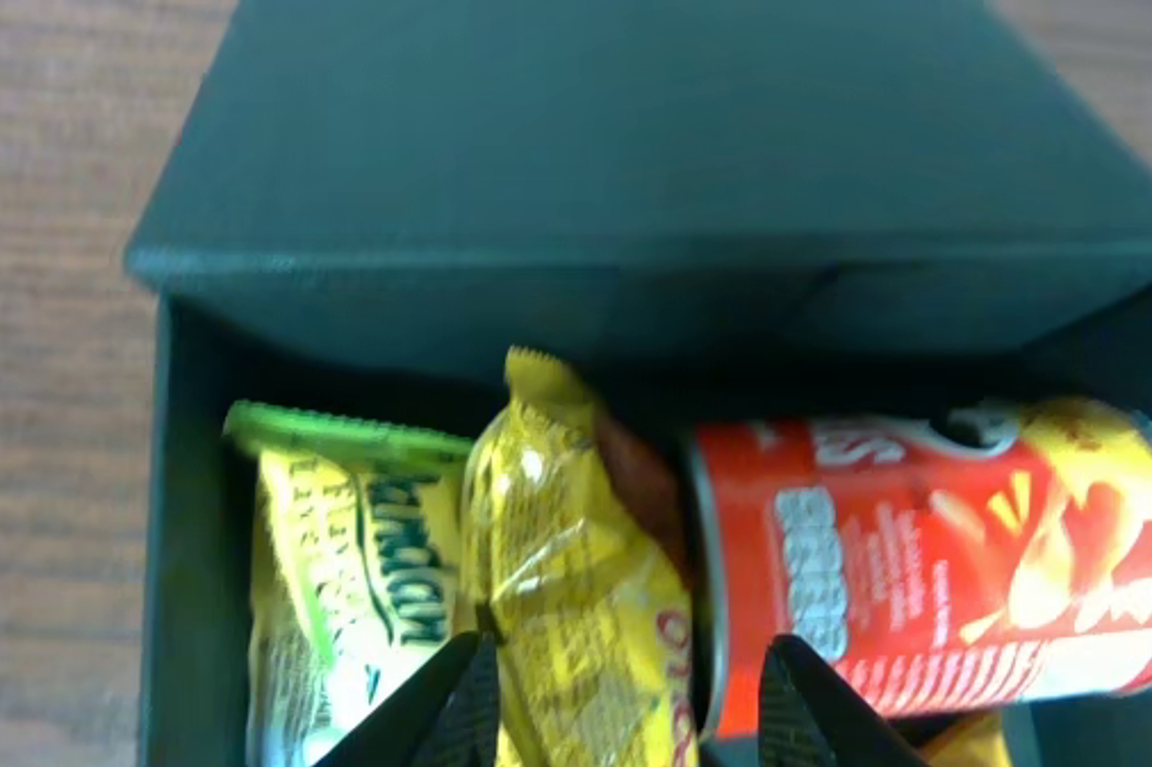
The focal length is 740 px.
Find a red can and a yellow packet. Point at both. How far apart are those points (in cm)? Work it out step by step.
Red can: at (980, 547), depth ~ 13.6 cm
Yellow packet: at (570, 581), depth ~ 13.0 cm
Gap in the image plane ~ 7.6 cm
Depth gap = 13.6 - 13.0 = 0.6 cm
Straight-line distance = sqrt(gap in the image plane**2 + depth gap**2) = sqrt(7.6**2 + 0.6**2) = 7.6 cm
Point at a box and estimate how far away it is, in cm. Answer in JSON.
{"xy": [793, 205], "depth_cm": 14.0}
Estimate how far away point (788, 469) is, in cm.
14.0
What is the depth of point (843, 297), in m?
0.153
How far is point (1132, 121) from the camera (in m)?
0.263
